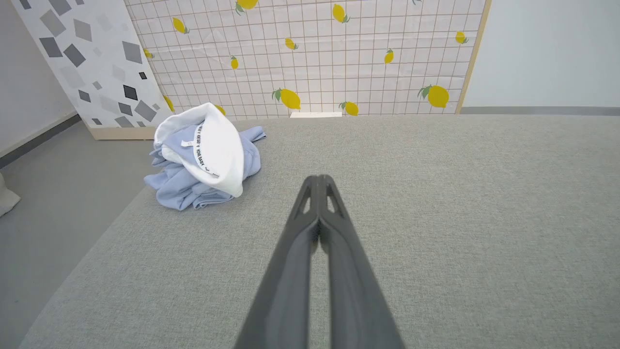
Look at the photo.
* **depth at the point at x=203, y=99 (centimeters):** 103.1
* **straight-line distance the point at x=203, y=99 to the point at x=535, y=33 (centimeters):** 138.9
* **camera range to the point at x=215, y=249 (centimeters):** 25.4
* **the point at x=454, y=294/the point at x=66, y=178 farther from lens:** point at x=66, y=178
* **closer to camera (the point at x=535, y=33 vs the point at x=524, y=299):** point at x=524, y=299
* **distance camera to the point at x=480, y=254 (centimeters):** 21.8
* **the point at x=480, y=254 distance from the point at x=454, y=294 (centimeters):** 5.1
